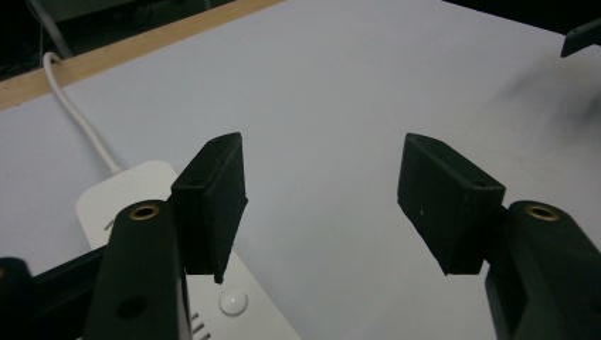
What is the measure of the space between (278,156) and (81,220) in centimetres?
15.7

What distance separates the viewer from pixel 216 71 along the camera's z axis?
1.243 ft

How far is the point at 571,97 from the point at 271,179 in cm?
36.6

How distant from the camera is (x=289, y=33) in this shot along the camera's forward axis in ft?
1.475

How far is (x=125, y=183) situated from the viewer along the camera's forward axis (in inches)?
8.63

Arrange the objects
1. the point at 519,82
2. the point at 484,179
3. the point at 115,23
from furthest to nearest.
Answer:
the point at 115,23 → the point at 519,82 → the point at 484,179

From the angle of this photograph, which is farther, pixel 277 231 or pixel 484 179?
pixel 277 231

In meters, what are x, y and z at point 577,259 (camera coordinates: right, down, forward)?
(0.053, 0.017, 0.058)

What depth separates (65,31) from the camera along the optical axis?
173.2cm

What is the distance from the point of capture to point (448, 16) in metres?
0.499

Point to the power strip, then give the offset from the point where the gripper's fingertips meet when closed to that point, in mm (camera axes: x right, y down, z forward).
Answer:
(133, 193), offset (-121, 21, 106)

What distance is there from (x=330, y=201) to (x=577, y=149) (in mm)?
256

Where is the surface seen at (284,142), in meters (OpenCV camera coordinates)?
(-0.016, -0.027, 0.299)

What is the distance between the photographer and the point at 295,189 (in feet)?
0.861

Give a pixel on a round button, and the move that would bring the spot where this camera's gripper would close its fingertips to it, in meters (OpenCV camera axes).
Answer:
(234, 303), offset (-0.041, 0.078, 0.060)

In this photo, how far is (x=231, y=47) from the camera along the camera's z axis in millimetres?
419

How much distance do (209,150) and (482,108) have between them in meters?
0.343

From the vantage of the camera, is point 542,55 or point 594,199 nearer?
point 594,199

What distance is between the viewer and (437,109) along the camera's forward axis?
0.338 m
